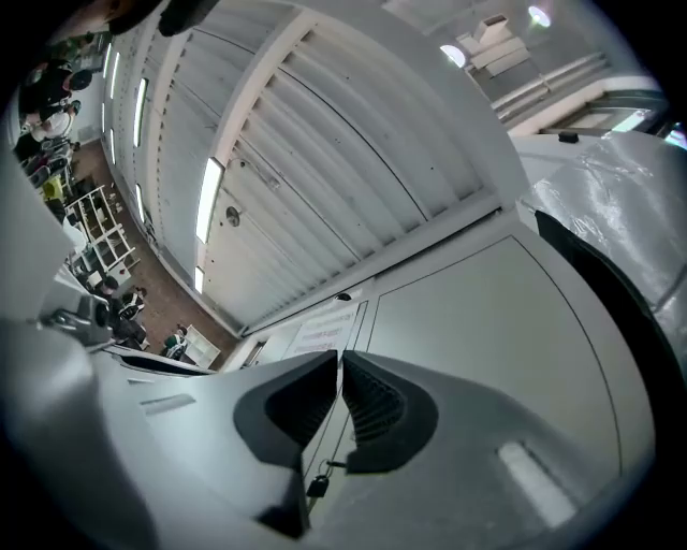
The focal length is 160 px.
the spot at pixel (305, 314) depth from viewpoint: 1.9 m
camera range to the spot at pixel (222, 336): 3.6 m
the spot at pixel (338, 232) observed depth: 1.5 m
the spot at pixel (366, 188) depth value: 1.2 m
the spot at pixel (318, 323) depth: 0.4 m
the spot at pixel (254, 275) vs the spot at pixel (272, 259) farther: the spot at pixel (254, 275)
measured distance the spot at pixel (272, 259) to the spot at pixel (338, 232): 1.0 m
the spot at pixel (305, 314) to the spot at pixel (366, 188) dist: 1.5 m
